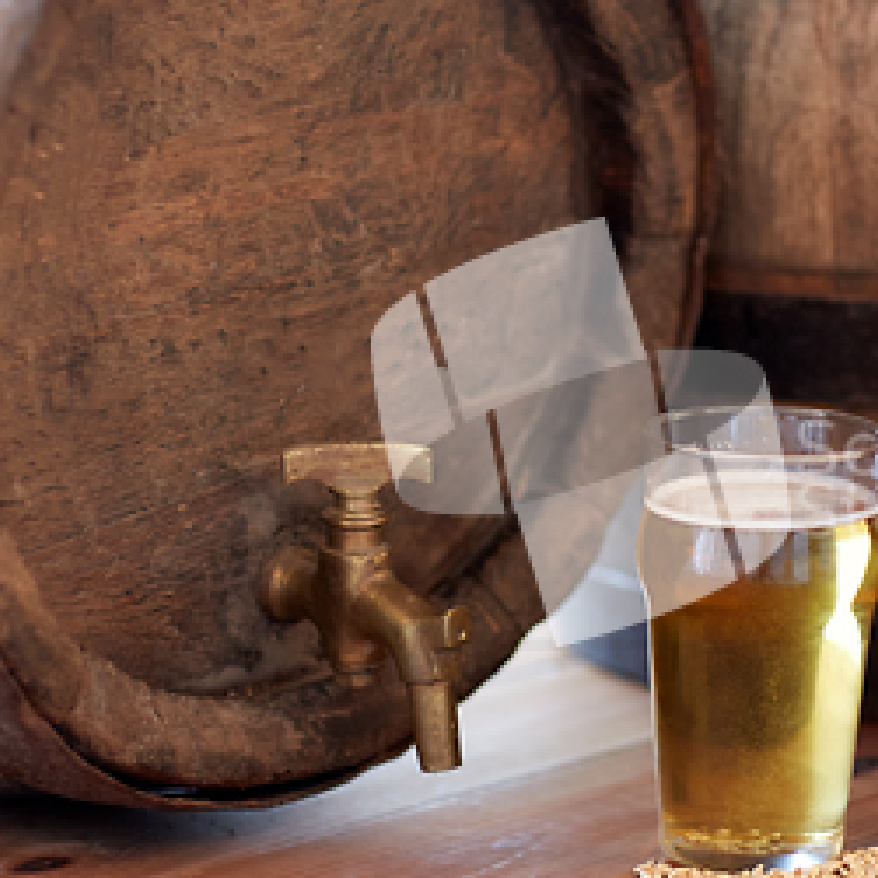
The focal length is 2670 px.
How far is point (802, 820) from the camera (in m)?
0.975
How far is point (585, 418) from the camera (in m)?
1.133
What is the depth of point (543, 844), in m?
1.025
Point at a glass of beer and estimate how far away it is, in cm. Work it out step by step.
Location: (760, 627)
Endpoints: (746, 865), (771, 407)
Apparent size = √((771 − 746)² + (865 − 407)²) = 459 px
Actual size ≈ 16.6 cm
Distance from the camera = focal length × actual size ÷ apparent size = 2670 × 16.6 ÷ 459 = 96.6 cm
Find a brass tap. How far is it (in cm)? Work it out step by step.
Location: (372, 589)
Endpoints: (313, 445), (442, 767)
Apparent size = √((442 − 313)² + (767 − 445)²) = 347 px
Actual size ≈ 12.9 cm
Distance from the camera = focal length × actual size ÷ apparent size = 2670 × 12.9 ÷ 347 = 99.3 cm
